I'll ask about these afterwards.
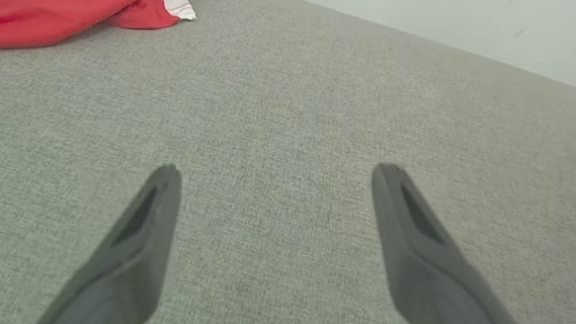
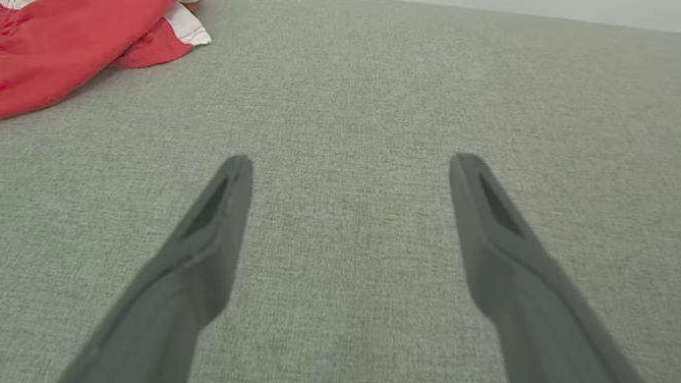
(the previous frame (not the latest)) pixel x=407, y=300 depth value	0.086m
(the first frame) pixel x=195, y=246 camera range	0.212m
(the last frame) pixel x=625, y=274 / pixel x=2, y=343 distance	0.258m
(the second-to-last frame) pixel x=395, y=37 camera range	0.466m
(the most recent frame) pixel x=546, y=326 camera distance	0.072m
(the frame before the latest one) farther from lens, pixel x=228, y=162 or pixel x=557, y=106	pixel x=557, y=106
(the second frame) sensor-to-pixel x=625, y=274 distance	0.220m
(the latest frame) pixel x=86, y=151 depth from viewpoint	0.258m
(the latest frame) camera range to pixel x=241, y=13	0.395m
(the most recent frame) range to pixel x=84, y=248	0.217m
